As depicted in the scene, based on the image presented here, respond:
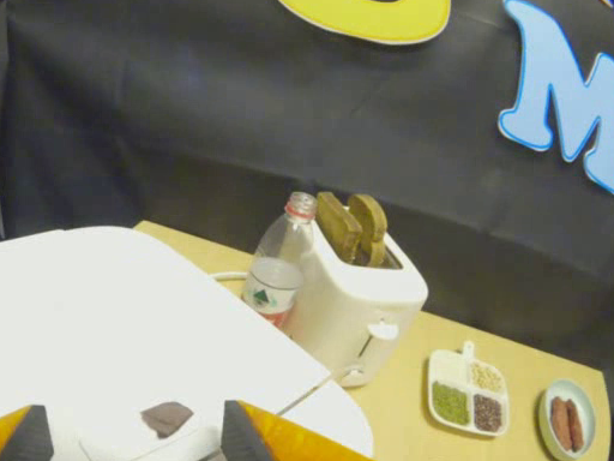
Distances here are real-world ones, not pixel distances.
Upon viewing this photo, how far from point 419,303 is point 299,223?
167mm

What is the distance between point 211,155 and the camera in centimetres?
61.6

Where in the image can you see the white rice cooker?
(84, 328)

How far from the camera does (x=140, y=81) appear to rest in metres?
0.55

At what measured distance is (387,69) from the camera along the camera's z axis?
550 mm

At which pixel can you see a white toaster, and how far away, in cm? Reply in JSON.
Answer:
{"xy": [360, 297], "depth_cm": 37.9}

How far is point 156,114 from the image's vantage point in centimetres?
58.2

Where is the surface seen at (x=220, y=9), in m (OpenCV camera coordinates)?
(-0.093, -0.395, 0.507)

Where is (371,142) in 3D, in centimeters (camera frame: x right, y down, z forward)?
(11.2, -15.4, 60.1)

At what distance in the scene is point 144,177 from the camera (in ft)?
2.09

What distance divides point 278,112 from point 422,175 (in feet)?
0.85

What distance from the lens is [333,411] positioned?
0.612ft

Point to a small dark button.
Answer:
(164, 419)

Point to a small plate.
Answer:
[564, 420]

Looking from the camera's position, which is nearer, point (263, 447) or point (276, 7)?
point (263, 447)

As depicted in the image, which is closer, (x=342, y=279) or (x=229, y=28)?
(x=342, y=279)

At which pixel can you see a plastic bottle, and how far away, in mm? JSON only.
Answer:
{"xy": [276, 263], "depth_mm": 404}

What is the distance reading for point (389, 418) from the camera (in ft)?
1.44

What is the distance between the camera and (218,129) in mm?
595

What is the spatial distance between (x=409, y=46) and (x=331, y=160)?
25.4 cm

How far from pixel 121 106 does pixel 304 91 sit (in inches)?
12.25

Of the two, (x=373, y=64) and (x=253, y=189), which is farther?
(x=253, y=189)
